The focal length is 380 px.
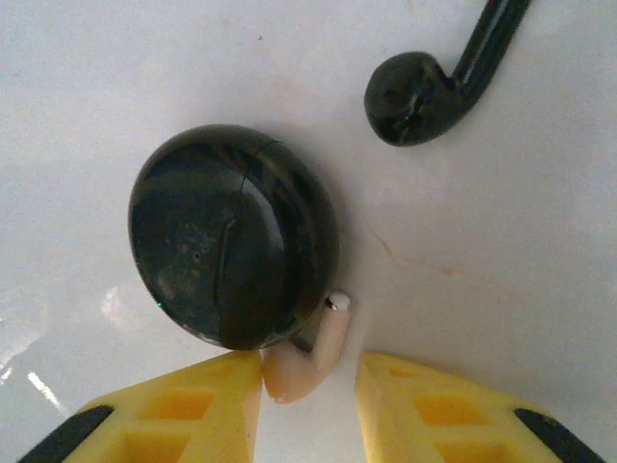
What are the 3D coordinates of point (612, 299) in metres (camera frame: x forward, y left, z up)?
(0.066, -0.054, -0.012)

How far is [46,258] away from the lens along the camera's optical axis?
13.2 cm

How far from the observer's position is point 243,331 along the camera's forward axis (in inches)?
3.07

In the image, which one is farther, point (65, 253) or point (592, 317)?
point (65, 253)

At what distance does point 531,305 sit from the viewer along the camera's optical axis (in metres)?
0.072

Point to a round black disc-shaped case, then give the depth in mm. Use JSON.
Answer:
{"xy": [231, 236], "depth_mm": 71}

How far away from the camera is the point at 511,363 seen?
0.076 m

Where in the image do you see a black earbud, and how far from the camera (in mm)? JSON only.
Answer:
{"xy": [419, 92], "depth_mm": 62}

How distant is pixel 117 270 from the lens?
11.8 centimetres

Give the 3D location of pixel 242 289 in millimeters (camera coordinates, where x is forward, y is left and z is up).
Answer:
(74, 12, -12)

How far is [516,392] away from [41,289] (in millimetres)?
155

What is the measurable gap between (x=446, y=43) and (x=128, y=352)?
12.9cm

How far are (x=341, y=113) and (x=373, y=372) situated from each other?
0.053m

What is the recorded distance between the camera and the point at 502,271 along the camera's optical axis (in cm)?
7.2

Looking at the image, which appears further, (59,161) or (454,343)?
(59,161)

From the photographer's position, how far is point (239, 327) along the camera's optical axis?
7.8 centimetres

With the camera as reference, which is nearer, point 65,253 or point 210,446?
point 210,446

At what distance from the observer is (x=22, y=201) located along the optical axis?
129 millimetres

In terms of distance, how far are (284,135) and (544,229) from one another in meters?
0.054
